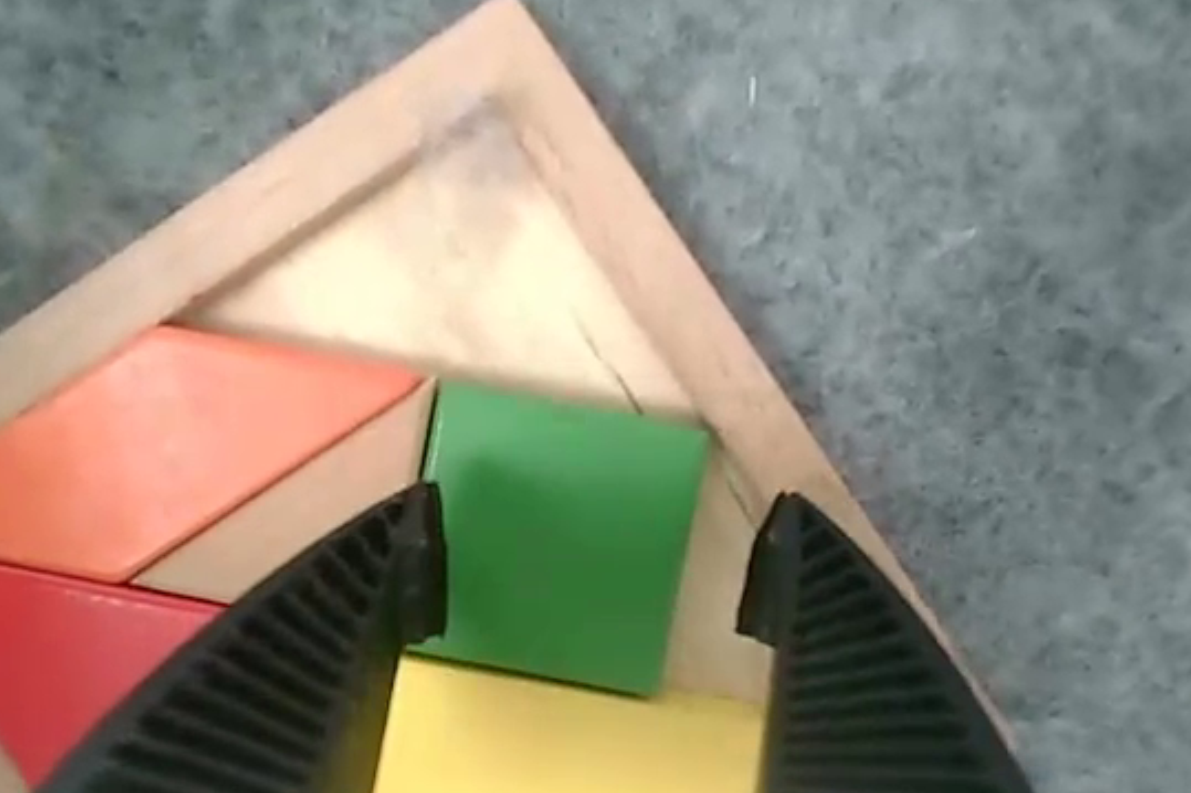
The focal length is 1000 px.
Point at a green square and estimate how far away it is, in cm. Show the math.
Position in the image: (562, 533)
Opposite edges: (526, 674), (576, 403)
Size in the image = √((576 − 526)² + (674 − 403)²) = 276 px
True size ≈ 4.1 cm
Distance = focal length × true size ÷ size in the image = 1000 × 4.1 ÷ 276 = 14.9 cm
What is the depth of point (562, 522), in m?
0.146
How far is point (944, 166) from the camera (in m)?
0.156
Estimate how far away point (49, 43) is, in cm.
15.7
